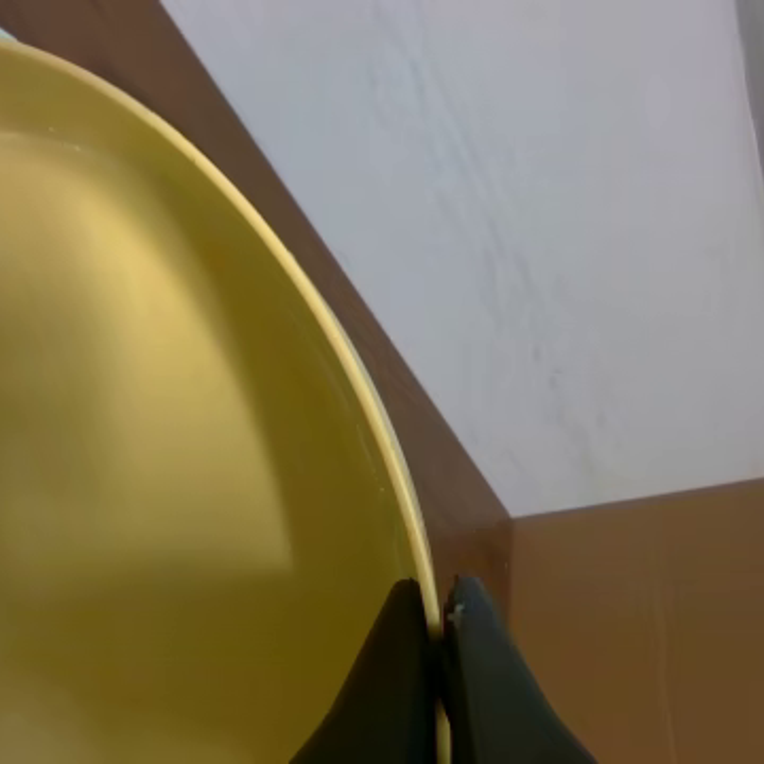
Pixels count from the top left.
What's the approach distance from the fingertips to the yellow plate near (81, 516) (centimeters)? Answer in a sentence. The forward distance from the fingertips along the approach axis to the yellow plate near (81, 516) is 3.5 cm.
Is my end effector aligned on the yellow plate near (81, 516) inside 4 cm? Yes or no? No
